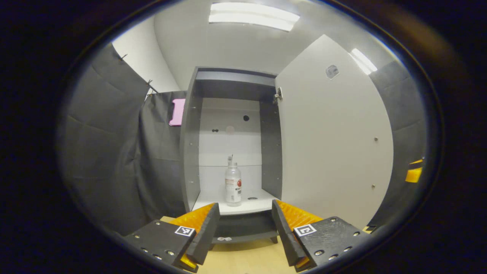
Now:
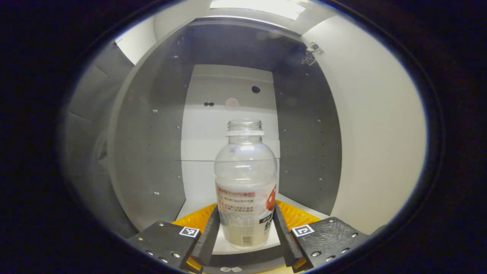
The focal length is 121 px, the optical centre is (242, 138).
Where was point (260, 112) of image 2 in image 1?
[249, 135]
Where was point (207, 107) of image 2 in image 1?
[214, 132]
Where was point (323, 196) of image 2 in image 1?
[279, 188]
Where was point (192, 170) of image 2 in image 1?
[205, 172]
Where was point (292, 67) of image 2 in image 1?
[269, 103]
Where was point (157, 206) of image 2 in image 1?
[191, 188]
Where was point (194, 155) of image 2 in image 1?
[206, 162]
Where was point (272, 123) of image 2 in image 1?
[257, 142]
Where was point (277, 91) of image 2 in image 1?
[261, 118]
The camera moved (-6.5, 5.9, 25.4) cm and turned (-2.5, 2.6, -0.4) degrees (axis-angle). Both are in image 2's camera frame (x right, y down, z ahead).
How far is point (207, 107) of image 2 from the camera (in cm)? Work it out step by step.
In image 1: (214, 132)
Lens distortion: too large to triangulate
Depth by eye ≈ 41.2 cm
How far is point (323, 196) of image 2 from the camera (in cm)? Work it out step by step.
In image 1: (279, 188)
Lens distortion: too large to triangulate
Depth by eye ≈ 21.9 cm
